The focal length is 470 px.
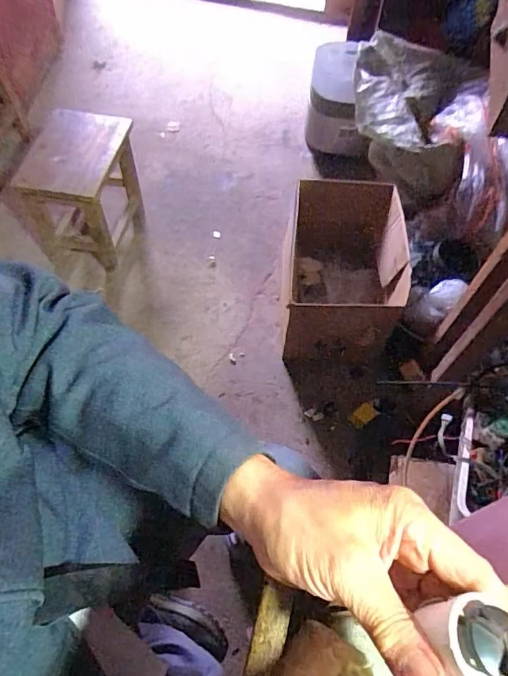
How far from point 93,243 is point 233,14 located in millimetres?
1078

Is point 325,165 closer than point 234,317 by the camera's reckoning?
No

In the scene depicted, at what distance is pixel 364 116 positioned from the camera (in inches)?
49.48

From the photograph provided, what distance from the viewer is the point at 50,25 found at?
5.076 feet

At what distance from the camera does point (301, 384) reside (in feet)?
3.878

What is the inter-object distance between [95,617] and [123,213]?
1.083 metres

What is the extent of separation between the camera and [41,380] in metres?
0.343

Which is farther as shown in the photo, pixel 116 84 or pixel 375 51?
pixel 116 84

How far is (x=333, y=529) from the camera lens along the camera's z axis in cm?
23.3

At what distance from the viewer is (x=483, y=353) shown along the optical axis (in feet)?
2.719

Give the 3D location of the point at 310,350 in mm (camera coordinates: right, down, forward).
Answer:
(142, 31, 1183)

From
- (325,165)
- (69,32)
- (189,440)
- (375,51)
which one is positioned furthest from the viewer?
(69,32)

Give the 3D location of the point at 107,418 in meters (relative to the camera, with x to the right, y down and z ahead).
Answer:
(-0.099, 0.055, 0.319)

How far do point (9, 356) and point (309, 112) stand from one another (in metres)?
1.291

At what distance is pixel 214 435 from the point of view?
0.950 ft

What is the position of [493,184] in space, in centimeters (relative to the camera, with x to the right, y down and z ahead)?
(57.5, -36.8, 114.3)

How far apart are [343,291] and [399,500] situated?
1030mm

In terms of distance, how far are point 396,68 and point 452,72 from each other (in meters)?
0.151

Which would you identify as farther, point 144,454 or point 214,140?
point 214,140

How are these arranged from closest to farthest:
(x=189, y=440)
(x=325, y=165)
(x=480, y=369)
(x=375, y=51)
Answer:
(x=189, y=440) < (x=480, y=369) < (x=375, y=51) < (x=325, y=165)

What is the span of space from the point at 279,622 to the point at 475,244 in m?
1.124

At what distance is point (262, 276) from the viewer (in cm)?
131.6

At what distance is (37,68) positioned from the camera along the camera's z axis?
4.997 feet
